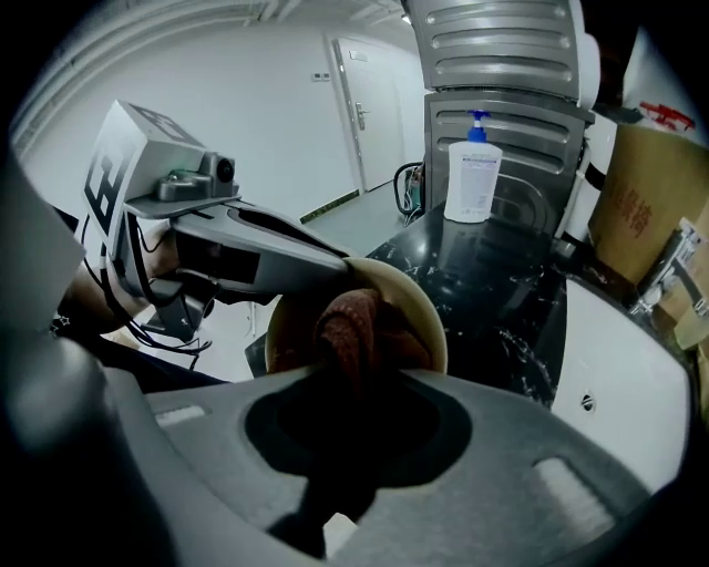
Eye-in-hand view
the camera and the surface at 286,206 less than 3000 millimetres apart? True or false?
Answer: True.
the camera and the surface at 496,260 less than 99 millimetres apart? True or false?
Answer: False.
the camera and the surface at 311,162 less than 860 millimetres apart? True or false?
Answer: False.
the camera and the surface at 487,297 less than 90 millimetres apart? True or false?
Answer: False.
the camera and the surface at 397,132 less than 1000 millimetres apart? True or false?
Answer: False.
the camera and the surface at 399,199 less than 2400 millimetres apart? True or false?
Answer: True.
